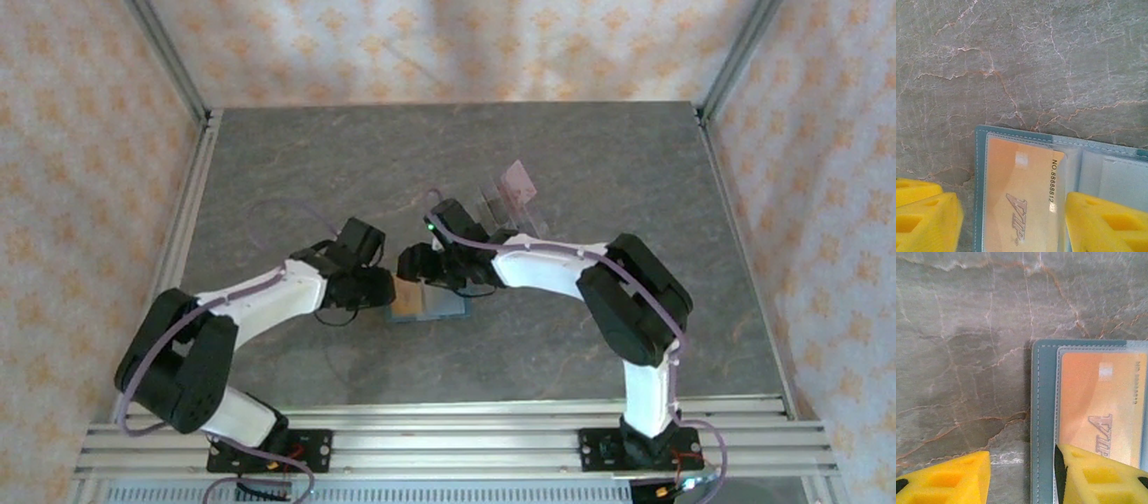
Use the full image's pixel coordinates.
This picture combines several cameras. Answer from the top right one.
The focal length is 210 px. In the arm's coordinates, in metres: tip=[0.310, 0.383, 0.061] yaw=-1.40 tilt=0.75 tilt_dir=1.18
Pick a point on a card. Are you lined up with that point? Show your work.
Card: pixel (1019, 199)
Going straight down, the gripper lands at: (1046, 181)
Gap right in the picture ≈ -0.020 m
Gap up in the picture ≈ -0.017 m
Picture right, in the arm's axes = (cos(yaw), sin(yaw)) = (cos(-1.40), sin(-1.40)) = (0.170, -0.985)
Picture up, in the arm's axes = (-sin(yaw), cos(yaw)) = (0.985, 0.170)
Move = gap right · picture right + gap up · picture up = -0.020 · (0.170, -0.985) + (-0.017) · (0.985, 0.170) = (-0.020, 0.017) m
New position = tip + move = (0.310, 0.383) + (-0.020, 0.017) = (0.290, 0.400) m
Distance to move = √((-0.020)² + 0.017²) = 0.026 m
Lined up (within 0.02 m)? 0.026 ≥ 0.02, so no
